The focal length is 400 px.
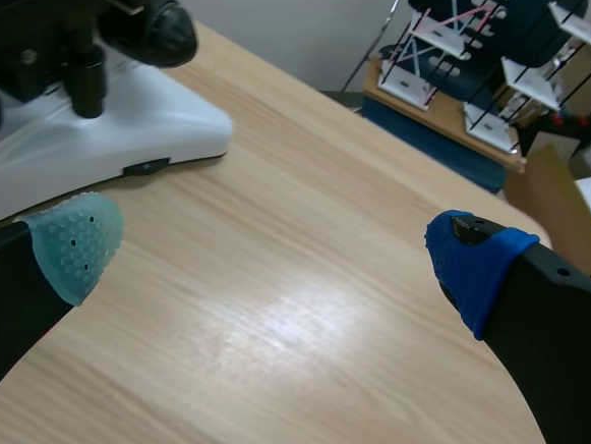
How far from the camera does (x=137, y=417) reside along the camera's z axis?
269 mm

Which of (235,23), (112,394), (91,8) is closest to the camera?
(91,8)

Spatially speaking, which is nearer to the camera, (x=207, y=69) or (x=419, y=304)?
(x=419, y=304)

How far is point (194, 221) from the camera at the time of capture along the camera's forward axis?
1.182ft

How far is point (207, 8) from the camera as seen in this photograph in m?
1.14

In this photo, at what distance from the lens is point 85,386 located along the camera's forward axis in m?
0.27

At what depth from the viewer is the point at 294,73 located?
148.2 centimetres

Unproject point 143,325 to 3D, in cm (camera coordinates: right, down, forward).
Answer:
(-11.3, 7.7, 30.0)

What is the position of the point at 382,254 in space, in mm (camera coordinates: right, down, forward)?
(91, 33, 413)

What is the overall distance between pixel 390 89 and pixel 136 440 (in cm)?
103.1

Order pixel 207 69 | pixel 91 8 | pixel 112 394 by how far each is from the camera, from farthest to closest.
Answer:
pixel 207 69 → pixel 112 394 → pixel 91 8

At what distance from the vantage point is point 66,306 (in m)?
0.10

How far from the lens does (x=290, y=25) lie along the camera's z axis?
1.30 meters

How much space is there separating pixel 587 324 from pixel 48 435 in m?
0.29

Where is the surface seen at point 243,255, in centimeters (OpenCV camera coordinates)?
(-4.6, 2.9, 35.9)

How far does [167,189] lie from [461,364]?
12.64 inches

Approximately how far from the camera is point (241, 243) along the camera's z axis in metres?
0.36

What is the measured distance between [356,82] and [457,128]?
54.1 centimetres

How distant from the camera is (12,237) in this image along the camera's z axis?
0.268 ft

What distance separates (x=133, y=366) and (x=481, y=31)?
1.26 metres

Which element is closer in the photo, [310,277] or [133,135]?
[133,135]

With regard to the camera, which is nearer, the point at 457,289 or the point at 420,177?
the point at 457,289

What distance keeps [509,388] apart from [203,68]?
0.48 meters
